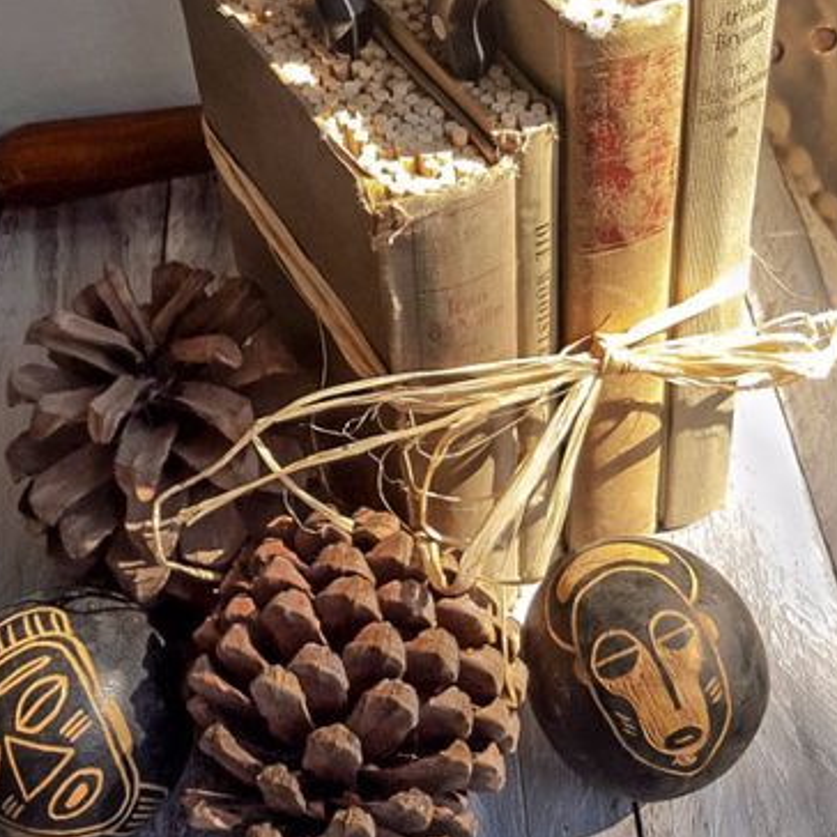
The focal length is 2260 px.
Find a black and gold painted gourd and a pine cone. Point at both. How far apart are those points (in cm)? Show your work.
Black and gold painted gourd: at (644, 667), depth ≈ 50.8 cm
Pine cone: at (341, 736), depth ≈ 47.8 cm
Offset across the image ≈ 6.9 cm
Depth offset = 50.8 − 47.8 = 3.0 cm
Total distance = √(offset across the image² + depth offset²) = √(6.9² + 3.0²) = 7.5 cm
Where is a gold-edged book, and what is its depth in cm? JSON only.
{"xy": [709, 104], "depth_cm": 50.8}
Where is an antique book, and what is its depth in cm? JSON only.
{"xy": [599, 104], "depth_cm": 49.5}
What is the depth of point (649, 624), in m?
0.513
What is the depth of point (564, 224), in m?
0.521
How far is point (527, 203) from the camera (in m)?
0.505
